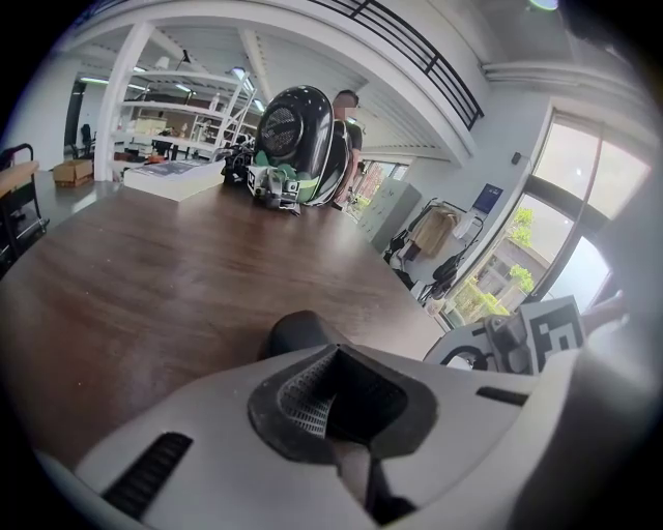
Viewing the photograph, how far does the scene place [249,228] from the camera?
0.295 meters

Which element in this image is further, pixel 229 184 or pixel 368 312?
pixel 229 184

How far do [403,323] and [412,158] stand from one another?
4208 millimetres

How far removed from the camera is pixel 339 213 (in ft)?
2.904

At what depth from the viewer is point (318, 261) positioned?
1.076ft

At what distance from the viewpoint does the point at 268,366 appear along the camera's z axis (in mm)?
72

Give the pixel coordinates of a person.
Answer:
(349,124)

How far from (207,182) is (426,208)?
262.4 centimetres

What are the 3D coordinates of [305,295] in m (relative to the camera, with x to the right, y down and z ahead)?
(-0.044, 0.044, 0.227)

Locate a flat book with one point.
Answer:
(171, 178)

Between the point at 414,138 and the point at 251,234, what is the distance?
3940mm

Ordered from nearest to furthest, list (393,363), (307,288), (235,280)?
(393,363) → (235,280) → (307,288)

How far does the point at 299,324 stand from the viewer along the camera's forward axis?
131 millimetres

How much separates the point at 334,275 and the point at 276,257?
0.386 ft

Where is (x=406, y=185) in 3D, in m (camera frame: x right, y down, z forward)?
(1.328, -1.488, 2.557)

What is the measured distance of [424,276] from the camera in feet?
7.358

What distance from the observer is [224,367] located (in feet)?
0.339

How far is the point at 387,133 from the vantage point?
9.617ft

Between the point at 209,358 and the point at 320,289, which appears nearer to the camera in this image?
the point at 209,358
